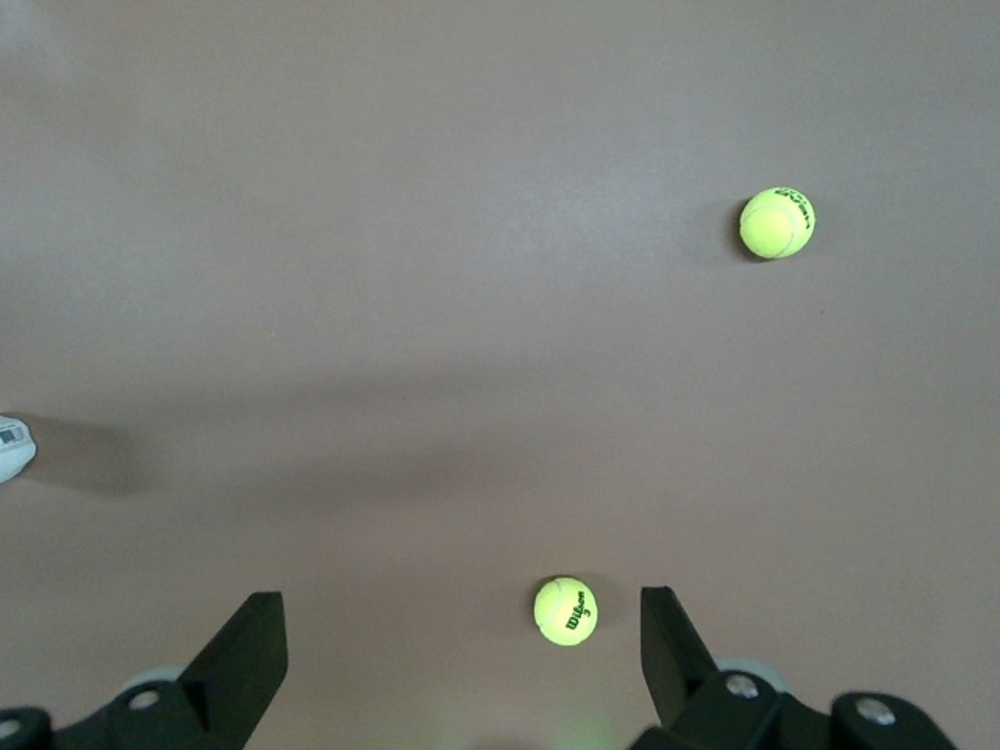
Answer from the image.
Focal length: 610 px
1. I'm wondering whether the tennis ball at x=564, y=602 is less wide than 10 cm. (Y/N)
Y
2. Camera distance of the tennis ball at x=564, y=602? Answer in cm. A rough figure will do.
63 cm
